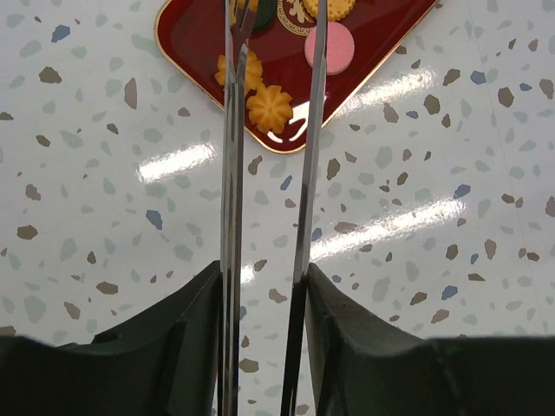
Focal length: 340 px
**remaining end effector advance to the tray at (x=189, y=36)? Report lengths in mm.**
236 millimeters.

**Along the tool's pointing axis, how far past the tip is the orange flower-shaped cookie at (x=270, y=108)? Report lengths in mm.**
185 millimeters.

**What's the sideways correction so the jaws line up with the tray at (x=189, y=36)? Report lengths in mm.**
Left 74 millimeters.

**Distance the end effector must still advance to draw even with the pink cookie at (x=340, y=38)? Report lengths in mm.**
229 millimeters.

**From the jaws, how far left or right is the pink cookie at (x=340, y=38)? Report lengths in mm.**
Right 60 millimeters.

